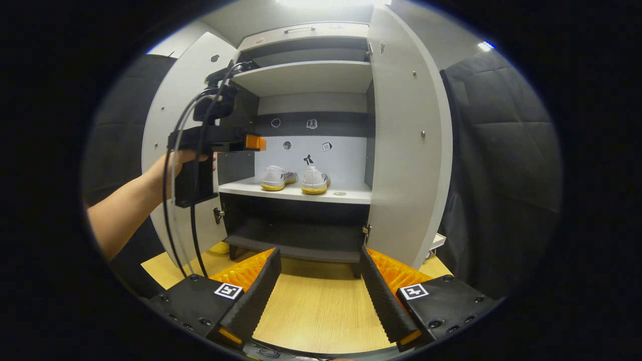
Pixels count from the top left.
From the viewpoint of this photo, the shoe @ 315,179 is 40.7 cm away.
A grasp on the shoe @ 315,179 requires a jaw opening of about 6.9 cm.
